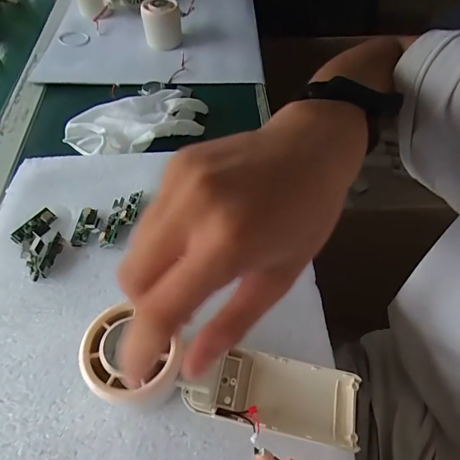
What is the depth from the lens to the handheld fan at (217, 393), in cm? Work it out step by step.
Edges: (80, 340), (356, 427)
True size across the line of sight ≈ 17.0 cm
Size in pixels = √((356 − 80)² + (427 − 340)²) = 289 px
Focal length ≈ 360 px
Distance from the camera = focal length × true size ÷ size in pixels = 360 × 17.0 ÷ 289 = 21.2 cm
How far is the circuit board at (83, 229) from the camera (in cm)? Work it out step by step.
Edges: (93, 208), (79, 247)
True size across the line of sight ≈ 3.6 cm
Size in pixels = √((93 − 79)² + (247 − 208)²) = 41 px
Distance from the camera = focal length × true size ÷ size in pixels = 360 × 3.6 ÷ 41 = 31.6 cm
